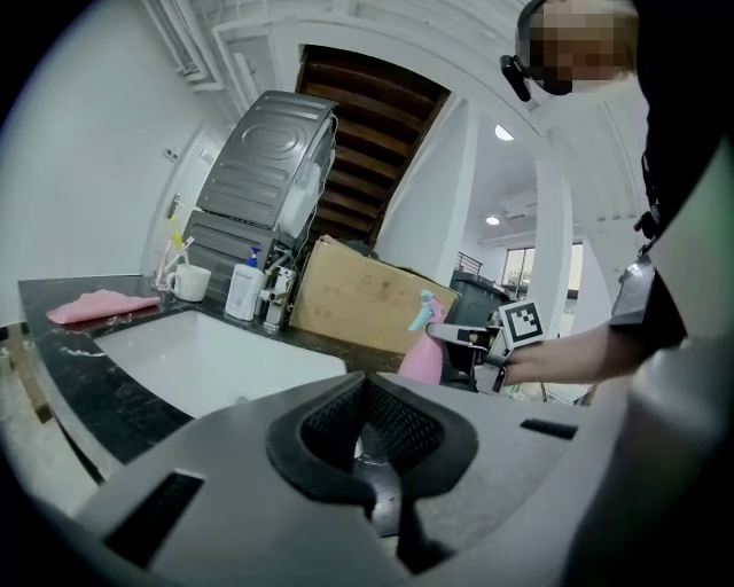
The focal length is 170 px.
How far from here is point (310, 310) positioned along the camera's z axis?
1.744 feet

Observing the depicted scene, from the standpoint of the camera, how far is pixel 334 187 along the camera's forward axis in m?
2.010

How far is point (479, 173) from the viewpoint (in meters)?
1.731

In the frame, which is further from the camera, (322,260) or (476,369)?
(322,260)

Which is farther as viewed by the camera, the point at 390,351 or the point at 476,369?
the point at 390,351

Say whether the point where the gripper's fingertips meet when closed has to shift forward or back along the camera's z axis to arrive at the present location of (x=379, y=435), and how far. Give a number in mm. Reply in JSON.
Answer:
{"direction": "back", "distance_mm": 25}

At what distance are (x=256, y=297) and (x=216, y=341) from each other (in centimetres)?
16.6

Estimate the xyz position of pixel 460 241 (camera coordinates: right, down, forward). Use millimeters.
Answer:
(507, -275, 854)

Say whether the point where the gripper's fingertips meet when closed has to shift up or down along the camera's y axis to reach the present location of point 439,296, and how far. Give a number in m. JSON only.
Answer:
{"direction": "up", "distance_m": 0.037}

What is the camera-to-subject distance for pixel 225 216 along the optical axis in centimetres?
65.1

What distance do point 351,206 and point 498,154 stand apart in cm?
186.5

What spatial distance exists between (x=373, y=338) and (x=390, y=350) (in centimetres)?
8.4

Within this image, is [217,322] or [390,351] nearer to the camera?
[217,322]

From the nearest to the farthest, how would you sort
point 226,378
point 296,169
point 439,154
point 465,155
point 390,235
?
point 226,378
point 296,169
point 465,155
point 439,154
point 390,235

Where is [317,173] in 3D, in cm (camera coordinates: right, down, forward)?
(-28.6, -68.1, 86.2)

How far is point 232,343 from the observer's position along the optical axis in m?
0.311

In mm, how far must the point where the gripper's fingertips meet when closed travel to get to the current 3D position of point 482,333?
233

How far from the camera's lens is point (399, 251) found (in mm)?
1504

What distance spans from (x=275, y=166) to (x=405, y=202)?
1.496m

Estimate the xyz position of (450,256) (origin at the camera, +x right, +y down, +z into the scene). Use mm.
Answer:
(435, -187, 846)

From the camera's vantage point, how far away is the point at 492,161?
1443mm

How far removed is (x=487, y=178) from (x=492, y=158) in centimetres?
34.9

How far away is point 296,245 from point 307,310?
26.56 inches

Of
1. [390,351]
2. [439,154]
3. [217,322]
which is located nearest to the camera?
[217,322]

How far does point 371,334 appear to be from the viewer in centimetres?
57.5

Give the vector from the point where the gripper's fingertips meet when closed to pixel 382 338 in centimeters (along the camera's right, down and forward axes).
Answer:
(4.6, 11.0, 47.7)

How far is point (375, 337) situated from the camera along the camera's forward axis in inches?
22.87
